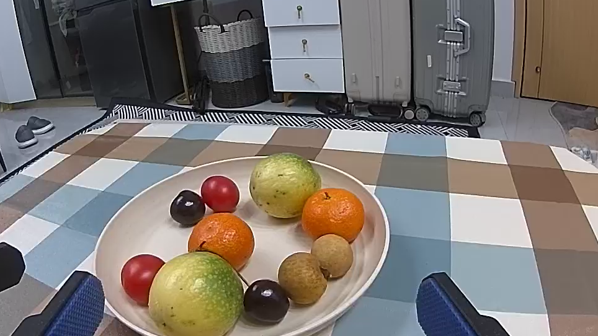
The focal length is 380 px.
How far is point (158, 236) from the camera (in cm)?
28.7
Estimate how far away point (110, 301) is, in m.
0.198
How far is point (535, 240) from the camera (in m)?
0.225
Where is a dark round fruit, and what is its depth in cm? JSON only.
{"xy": [265, 300], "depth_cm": 19.2}
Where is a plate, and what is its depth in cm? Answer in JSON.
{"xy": [144, 227], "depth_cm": 28.8}
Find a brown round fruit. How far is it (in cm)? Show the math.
Location: (299, 274)
Opposite edges: (288, 257), (318, 299)
Span in pixels = √((318 - 288)² + (299 - 257)²) = 52 px
Actual span ≈ 2.9 cm
Depth = focal length × actual span / span in pixels = 380 × 2.9 / 52 = 21.2 cm
